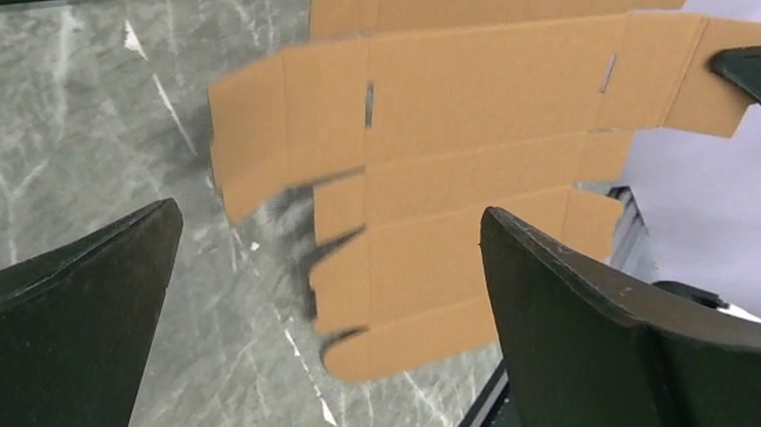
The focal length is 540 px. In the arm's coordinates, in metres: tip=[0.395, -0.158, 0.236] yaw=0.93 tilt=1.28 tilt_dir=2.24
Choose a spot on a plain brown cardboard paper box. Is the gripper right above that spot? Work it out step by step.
Plain brown cardboard paper box: pixel (508, 72)
Going straight down, the gripper lands at: (88, 266)
Gap right in the image: about 0.183 m
Gap up in the image: about 0.121 m
Image right, in the arm's axes = (cos(yaw), sin(yaw)) = (cos(0.93), sin(0.93)) = (0.598, 0.802)
Image up, in the arm's axes = (-sin(yaw), cos(yaw)) = (-0.802, 0.598)
Move = gap right * image right + gap up * image up = 0.183 * (0.598, 0.802) + 0.121 * (-0.802, 0.598) = (0.012, 0.219) m
Target = tip + move = (0.395, -0.158) + (0.012, 0.219) = (0.407, 0.061) m
Length of the move = sqrt(0.012^2 + 0.219^2) = 0.219 m
Lined up (within 0.02 m)? 0.219 >= 0.02, so no
